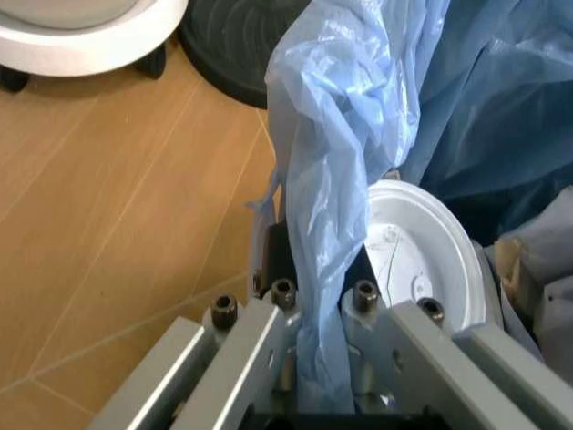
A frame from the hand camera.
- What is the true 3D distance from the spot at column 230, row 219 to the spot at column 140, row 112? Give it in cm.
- Approx. 23.2 cm.
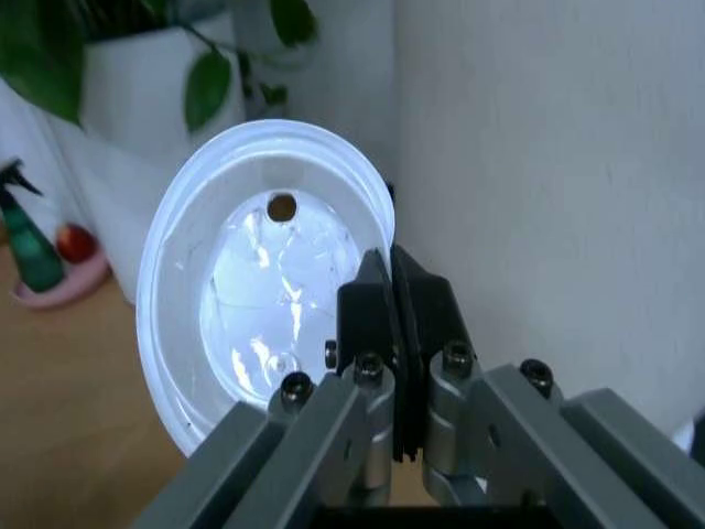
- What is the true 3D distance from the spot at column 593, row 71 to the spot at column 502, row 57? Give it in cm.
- Approx. 5.6 cm.
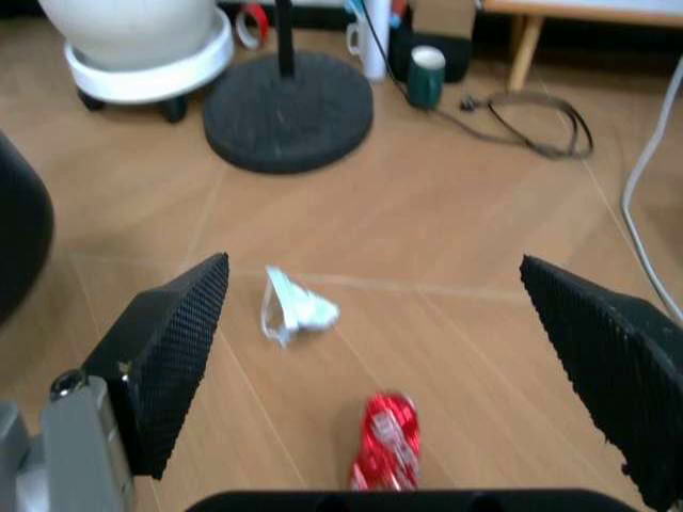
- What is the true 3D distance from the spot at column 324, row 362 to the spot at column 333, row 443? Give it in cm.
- Approx. 9.2 cm.
